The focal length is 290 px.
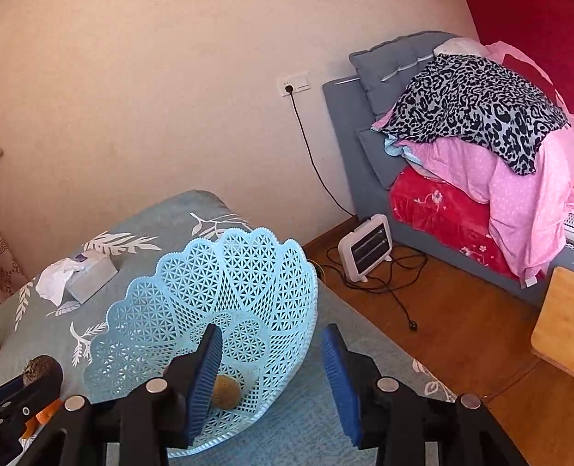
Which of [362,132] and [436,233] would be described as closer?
[436,233]

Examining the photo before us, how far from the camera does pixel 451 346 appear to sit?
866 millimetres

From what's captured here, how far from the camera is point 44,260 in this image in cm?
91.7

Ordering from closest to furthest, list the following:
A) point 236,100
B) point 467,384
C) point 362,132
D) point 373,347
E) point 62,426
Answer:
point 62,426
point 373,347
point 467,384
point 236,100
point 362,132

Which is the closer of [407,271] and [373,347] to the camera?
[373,347]

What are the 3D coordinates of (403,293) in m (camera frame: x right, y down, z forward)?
(0.526, 0.262, 1.177)

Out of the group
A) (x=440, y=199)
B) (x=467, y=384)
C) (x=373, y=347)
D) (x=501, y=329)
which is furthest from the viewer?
(x=440, y=199)

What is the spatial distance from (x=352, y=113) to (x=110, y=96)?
1.16 m

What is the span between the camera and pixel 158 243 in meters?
0.48

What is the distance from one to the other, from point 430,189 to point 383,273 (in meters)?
0.47

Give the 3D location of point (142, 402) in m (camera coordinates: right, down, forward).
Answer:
(-0.040, 0.046, 0.061)

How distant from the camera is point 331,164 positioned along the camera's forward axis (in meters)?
1.54

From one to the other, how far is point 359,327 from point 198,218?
1.281 ft

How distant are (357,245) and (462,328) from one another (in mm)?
607

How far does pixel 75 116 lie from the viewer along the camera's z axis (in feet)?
2.82

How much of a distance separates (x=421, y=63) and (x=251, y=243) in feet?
5.67

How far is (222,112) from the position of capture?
3.885ft

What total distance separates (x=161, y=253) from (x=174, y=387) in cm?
40.4

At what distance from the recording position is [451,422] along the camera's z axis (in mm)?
60

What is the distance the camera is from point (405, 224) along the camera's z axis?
53.16 inches

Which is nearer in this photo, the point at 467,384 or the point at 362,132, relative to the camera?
the point at 467,384

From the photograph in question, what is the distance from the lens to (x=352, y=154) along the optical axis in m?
1.47

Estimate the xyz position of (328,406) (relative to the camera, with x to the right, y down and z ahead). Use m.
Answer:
(0.028, 0.110, 0.156)
